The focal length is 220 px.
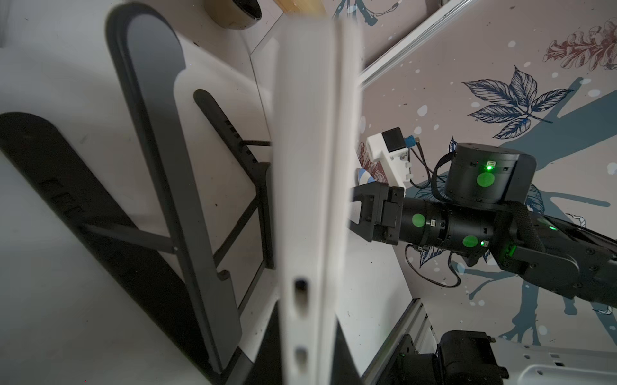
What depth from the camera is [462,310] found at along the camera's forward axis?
0.60 metres

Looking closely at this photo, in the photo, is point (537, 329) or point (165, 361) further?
point (537, 329)

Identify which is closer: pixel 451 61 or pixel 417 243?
pixel 417 243

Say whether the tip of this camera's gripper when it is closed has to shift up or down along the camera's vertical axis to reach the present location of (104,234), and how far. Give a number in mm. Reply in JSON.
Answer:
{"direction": "up", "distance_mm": 22}

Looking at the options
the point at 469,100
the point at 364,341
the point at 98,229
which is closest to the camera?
the point at 98,229

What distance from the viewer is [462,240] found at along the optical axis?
0.25 metres

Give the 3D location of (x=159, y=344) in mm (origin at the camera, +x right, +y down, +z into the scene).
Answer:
(-105, 105, 156)

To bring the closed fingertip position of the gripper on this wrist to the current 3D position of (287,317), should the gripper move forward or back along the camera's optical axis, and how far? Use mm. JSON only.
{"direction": "back", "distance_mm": 42}

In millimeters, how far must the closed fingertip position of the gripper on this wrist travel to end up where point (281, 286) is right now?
52

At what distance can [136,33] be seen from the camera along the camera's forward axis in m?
0.08

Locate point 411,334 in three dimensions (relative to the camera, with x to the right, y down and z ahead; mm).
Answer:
(247, 317, 502)

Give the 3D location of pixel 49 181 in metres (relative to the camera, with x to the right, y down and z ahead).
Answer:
(-0.170, -0.004, 0.143)

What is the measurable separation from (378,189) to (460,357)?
0.960 ft

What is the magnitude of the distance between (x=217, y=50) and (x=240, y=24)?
0.07 m

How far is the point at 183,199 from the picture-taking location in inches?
3.91

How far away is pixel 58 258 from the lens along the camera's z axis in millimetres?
133

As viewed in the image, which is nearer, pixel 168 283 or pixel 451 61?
pixel 168 283

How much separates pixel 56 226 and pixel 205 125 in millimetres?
166

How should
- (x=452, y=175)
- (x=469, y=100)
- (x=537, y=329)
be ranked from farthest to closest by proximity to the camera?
(x=469, y=100) > (x=537, y=329) > (x=452, y=175)

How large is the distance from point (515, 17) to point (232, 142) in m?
0.82

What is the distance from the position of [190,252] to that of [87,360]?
10.3 cm

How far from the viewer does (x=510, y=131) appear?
1.864 feet

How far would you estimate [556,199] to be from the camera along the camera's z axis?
1.671ft

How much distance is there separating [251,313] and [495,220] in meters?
0.28

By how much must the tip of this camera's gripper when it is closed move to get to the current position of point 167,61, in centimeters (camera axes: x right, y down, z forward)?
(-5.8, -10.1, -0.4)

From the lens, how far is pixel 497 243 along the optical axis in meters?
0.24

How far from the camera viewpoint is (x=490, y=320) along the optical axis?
566 mm
